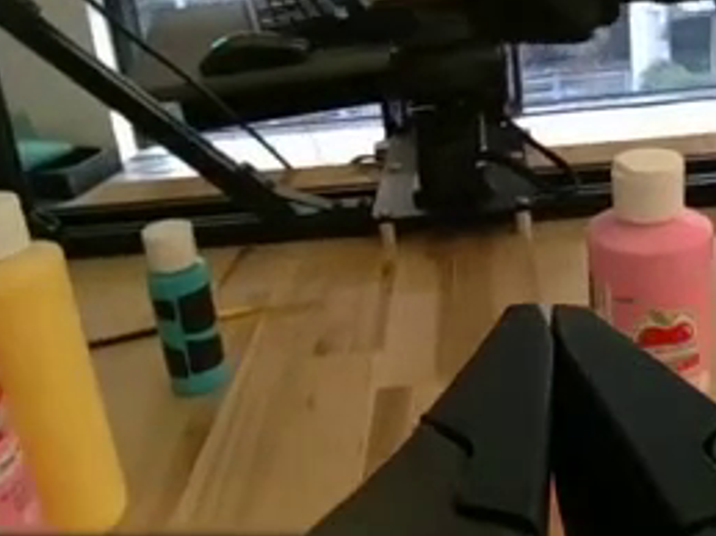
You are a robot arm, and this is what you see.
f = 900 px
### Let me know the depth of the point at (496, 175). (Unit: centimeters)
About 72.7 centimeters.

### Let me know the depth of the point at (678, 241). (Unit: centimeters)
About 32.8 centimeters.

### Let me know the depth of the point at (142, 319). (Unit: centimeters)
About 64.4 centimeters.

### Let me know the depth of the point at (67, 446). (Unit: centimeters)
About 42.1 centimeters.

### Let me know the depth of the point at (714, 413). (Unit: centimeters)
About 7.3 centimeters.

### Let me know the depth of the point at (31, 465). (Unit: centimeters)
About 41.5 centimeters.

